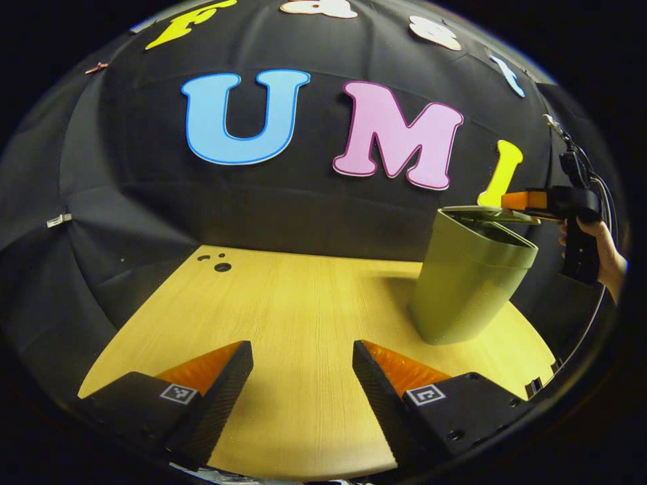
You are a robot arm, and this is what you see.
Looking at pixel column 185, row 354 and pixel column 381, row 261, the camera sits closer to pixel column 185, row 354.
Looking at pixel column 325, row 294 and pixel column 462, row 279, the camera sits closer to pixel column 462, row 279.
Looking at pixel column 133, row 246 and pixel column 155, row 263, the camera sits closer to pixel column 133, row 246.
